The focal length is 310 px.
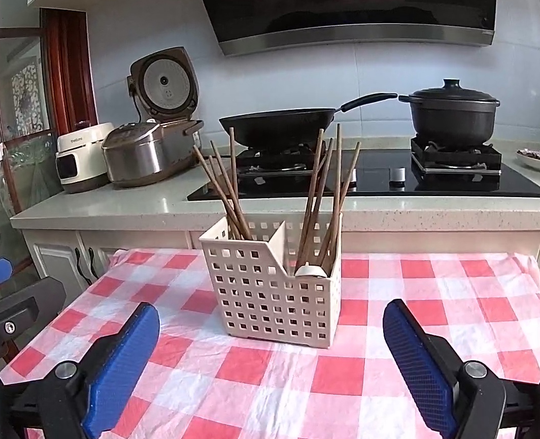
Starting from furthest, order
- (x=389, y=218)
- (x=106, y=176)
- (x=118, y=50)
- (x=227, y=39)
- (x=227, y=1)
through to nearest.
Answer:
1. (x=118, y=50)
2. (x=106, y=176)
3. (x=227, y=39)
4. (x=227, y=1)
5. (x=389, y=218)

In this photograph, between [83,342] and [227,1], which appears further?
[227,1]

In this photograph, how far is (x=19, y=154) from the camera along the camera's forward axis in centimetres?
116.6

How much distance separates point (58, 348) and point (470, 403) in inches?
20.68

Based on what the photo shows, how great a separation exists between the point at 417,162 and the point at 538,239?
36.4 centimetres

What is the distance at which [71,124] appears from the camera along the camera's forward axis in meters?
1.23

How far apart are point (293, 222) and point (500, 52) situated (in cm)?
103.7

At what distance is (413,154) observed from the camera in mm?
796

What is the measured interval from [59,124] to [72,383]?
1.50 m

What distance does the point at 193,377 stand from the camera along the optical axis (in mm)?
332

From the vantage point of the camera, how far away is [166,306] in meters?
0.48

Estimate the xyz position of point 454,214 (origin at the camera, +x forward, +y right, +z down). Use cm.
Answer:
(46.2, 31.0, -0.9)

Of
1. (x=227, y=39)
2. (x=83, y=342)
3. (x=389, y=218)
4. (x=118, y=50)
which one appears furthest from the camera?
(x=118, y=50)

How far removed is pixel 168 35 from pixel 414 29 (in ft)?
2.97

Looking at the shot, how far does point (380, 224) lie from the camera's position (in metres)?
0.51

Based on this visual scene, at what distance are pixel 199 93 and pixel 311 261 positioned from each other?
37.57 inches

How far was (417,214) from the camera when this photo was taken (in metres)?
0.48

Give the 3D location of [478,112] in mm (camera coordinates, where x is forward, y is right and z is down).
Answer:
(556, 463, -241)

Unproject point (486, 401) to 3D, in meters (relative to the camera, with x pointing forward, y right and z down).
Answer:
(0.054, 0.054, 0.045)

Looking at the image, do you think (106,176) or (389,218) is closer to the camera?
(389,218)

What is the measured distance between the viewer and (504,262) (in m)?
0.44

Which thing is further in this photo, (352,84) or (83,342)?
(352,84)

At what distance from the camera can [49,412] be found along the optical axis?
0.05 meters
